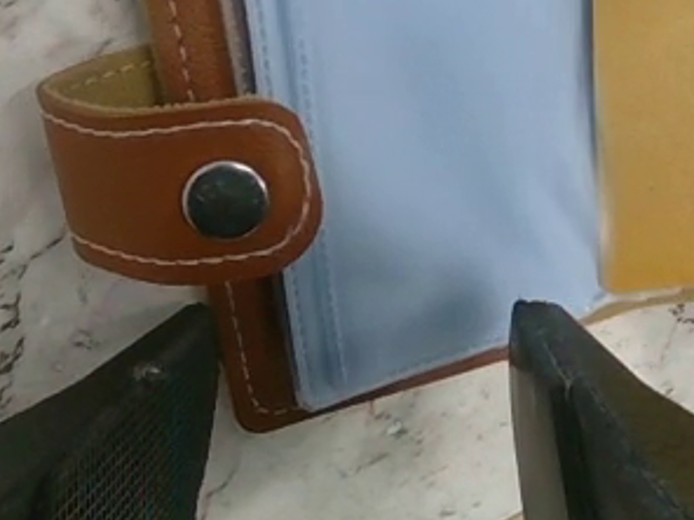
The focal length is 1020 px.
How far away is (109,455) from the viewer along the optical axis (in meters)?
0.096

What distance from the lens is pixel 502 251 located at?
0.498ft

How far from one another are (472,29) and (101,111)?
5.1 cm

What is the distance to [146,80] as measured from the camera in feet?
0.434

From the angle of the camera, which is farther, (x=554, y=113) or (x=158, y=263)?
(x=554, y=113)

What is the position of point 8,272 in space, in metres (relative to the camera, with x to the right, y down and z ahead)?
(-0.046, 0.002, 0.142)

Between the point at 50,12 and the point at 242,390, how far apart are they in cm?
5.9

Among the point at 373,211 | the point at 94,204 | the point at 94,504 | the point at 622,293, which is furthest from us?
the point at 622,293

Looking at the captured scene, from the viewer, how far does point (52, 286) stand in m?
0.145

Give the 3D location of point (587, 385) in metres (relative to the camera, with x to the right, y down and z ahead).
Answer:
(0.025, 0.013, 0.107)

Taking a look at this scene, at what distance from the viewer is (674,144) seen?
0.150 m

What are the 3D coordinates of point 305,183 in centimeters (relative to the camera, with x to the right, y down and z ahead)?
(-0.5, -0.9, 12.0)

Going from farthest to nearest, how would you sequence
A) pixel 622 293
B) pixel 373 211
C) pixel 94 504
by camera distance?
pixel 622 293 → pixel 373 211 → pixel 94 504

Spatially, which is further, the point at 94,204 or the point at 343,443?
the point at 343,443

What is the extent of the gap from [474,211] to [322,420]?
0.045 meters

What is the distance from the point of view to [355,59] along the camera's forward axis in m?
0.133

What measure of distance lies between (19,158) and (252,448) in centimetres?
6.0

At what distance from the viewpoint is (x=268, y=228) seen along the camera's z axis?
0.120 meters

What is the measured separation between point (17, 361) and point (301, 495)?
53 millimetres

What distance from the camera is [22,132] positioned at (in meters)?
0.135

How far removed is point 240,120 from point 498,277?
0.182 ft

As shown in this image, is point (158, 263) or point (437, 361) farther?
point (437, 361)

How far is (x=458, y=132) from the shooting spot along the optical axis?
0.464 feet
